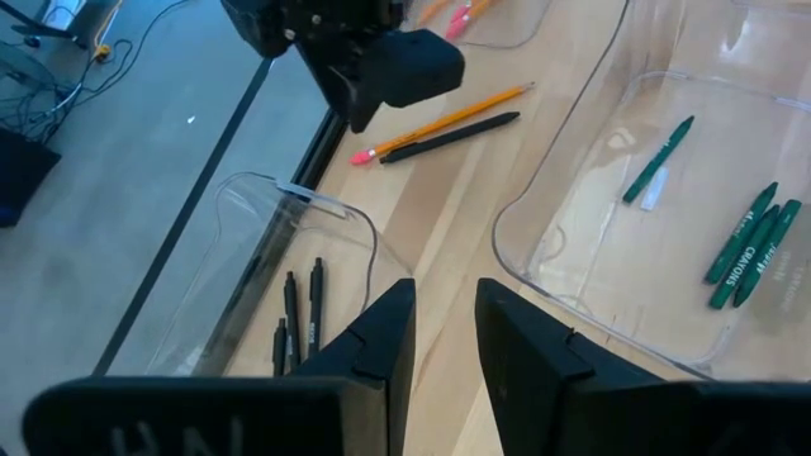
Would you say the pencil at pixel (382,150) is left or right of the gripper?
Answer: Left
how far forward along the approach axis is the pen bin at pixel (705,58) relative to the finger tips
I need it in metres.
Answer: Around 0.290 m
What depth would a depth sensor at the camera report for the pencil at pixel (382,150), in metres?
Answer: Around 0.437 m
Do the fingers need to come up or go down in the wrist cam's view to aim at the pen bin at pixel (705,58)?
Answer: Up
